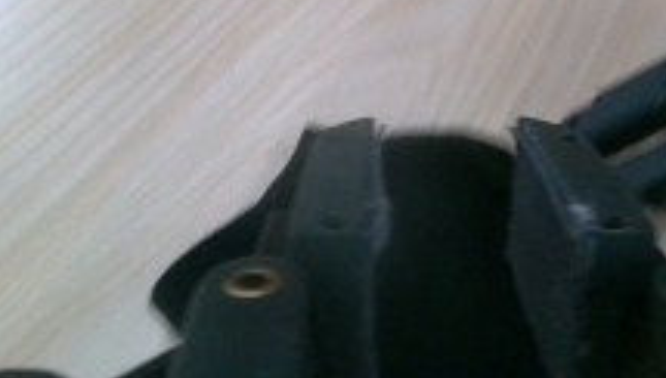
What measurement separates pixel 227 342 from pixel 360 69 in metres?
0.16

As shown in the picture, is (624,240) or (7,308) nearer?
(624,240)

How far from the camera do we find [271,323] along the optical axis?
64 millimetres

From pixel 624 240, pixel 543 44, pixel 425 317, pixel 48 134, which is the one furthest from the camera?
pixel 543 44

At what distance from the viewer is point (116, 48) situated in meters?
0.21

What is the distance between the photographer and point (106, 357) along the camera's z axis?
169 millimetres

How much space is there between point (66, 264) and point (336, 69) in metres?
0.10

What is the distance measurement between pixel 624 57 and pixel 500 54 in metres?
0.04

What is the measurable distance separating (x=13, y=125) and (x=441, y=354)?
5.34 inches

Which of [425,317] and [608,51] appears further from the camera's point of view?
[608,51]

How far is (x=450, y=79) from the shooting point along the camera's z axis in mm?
211

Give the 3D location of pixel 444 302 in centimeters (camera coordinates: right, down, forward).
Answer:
(2.8, 2.8, 17.1)

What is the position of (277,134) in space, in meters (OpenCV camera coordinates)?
(-0.016, -0.016, 0.200)

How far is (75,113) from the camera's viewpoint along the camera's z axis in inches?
7.91

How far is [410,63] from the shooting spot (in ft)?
0.70

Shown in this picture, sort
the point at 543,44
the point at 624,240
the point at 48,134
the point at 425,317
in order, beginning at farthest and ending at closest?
the point at 543,44
the point at 48,134
the point at 425,317
the point at 624,240

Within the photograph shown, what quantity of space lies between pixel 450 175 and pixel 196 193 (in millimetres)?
71

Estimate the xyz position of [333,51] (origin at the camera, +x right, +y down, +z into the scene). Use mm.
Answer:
(0, -45, 215)

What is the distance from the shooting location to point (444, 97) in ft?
0.68

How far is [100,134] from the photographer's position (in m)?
0.20

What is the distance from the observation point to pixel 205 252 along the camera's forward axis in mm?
183

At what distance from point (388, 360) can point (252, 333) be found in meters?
0.11
